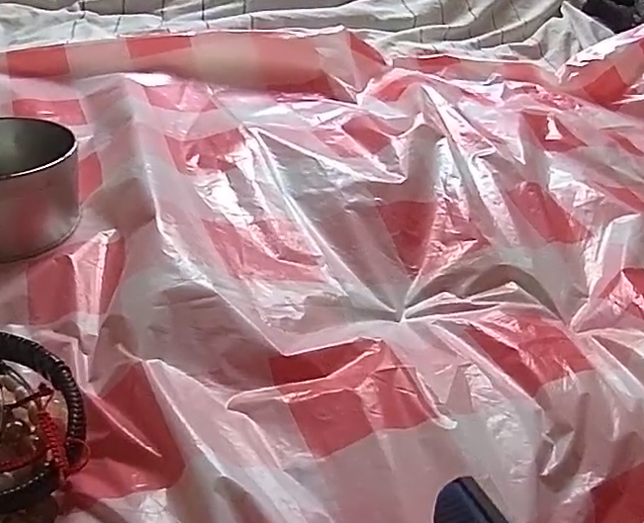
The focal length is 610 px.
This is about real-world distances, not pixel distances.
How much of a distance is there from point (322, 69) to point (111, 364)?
1.275 feet

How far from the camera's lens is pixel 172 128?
0.42 meters

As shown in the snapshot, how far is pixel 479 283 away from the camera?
0.34 meters

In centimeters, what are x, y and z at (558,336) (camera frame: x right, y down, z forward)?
(12.6, 3.6, 30.3)

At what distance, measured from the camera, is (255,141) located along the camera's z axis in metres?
0.41

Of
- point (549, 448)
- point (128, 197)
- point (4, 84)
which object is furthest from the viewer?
point (4, 84)

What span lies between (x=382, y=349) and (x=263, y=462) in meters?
0.09

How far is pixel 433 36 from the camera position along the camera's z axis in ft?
2.57

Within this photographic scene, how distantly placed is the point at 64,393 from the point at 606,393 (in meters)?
0.24

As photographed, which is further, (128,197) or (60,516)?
(128,197)

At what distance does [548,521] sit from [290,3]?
72.2cm

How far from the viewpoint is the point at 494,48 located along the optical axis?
32.10 inches

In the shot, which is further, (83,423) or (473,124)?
(473,124)

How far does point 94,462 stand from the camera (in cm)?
20.1

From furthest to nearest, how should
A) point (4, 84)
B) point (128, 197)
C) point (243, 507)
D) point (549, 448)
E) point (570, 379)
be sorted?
point (4, 84)
point (128, 197)
point (570, 379)
point (549, 448)
point (243, 507)

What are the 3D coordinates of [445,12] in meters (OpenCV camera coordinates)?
(0.193, -0.361, 0.827)

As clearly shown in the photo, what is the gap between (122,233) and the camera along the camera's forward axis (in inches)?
12.32

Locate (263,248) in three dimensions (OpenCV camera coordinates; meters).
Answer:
(-0.031, -0.007, 0.326)

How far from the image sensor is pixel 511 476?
0.21 m

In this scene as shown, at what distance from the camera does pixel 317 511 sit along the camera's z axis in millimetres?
193

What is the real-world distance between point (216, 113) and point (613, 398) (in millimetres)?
346

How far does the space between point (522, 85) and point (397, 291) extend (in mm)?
452

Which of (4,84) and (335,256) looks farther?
(4,84)
